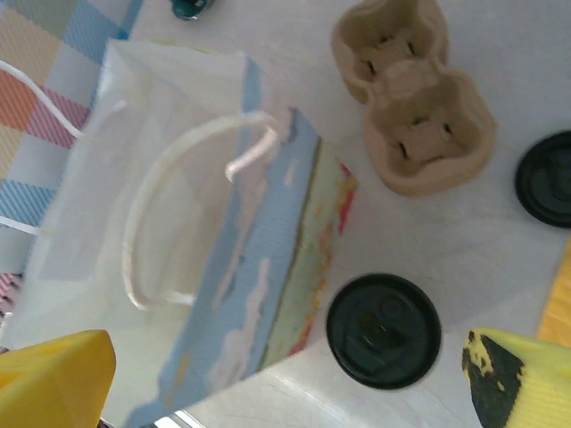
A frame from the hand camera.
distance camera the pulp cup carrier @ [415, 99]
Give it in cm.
33.5 cm
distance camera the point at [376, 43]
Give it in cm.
39.3 cm
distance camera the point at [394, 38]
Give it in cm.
38.9 cm
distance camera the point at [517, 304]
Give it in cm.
33.0 cm
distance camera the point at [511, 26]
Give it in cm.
37.8 cm
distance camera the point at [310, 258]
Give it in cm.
33.7 cm
